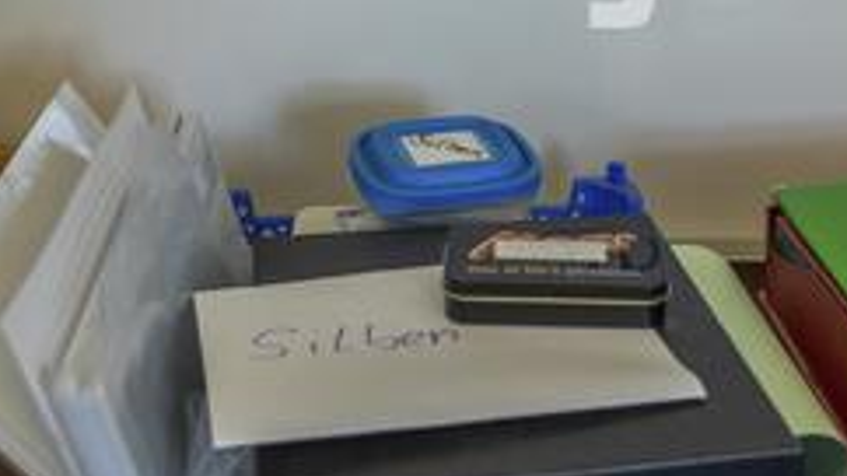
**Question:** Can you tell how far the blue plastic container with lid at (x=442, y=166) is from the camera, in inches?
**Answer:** 50.2 inches.

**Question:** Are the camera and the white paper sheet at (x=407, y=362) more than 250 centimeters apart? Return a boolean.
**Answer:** False

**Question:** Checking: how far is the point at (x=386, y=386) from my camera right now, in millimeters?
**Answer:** 1070 millimeters.

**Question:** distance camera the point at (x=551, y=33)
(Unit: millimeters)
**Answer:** 1438 millimeters.

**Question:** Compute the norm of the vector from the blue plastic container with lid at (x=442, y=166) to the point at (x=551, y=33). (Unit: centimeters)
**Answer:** 19.3 centimeters.

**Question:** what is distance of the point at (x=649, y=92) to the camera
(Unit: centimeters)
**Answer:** 145.3 centimeters.

